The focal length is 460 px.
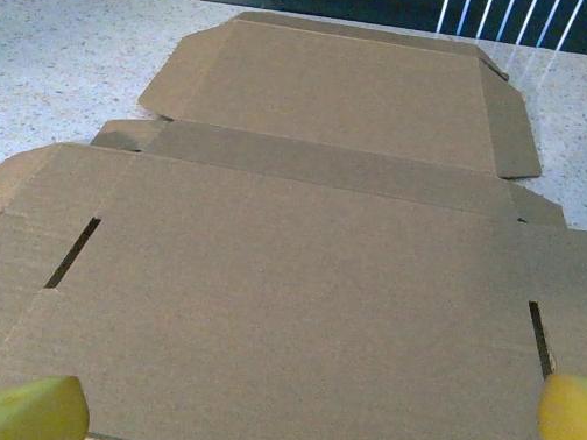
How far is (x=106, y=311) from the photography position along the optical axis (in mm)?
173

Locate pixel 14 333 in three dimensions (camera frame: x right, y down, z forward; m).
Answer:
(-0.100, 0.041, 0.164)

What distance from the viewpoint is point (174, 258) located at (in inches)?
7.58

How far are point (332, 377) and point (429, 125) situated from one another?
19.0cm

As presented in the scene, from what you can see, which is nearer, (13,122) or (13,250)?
(13,250)

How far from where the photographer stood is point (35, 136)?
0.278m

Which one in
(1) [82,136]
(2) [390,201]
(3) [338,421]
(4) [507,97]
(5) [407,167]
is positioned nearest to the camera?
(3) [338,421]

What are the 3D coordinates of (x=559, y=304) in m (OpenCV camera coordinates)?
(0.116, 0.037, 0.193)

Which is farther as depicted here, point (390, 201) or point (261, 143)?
point (261, 143)

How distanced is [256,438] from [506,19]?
416 mm

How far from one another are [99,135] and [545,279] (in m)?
0.246

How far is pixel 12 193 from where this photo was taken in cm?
21.4

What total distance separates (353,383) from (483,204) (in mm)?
130

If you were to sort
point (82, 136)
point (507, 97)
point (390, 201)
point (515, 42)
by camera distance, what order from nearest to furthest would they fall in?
point (390, 201)
point (82, 136)
point (507, 97)
point (515, 42)

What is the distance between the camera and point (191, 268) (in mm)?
190

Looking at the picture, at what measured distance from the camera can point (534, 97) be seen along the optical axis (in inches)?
13.88

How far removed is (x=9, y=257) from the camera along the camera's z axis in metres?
0.187

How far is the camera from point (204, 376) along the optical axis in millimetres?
158

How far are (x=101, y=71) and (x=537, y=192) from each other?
30.8cm

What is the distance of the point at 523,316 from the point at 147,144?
0.206m

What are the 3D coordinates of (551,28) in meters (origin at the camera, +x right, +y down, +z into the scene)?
(0.233, -0.173, 0.406)

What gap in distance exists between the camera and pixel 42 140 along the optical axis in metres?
0.276

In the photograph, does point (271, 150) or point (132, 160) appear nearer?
point (132, 160)
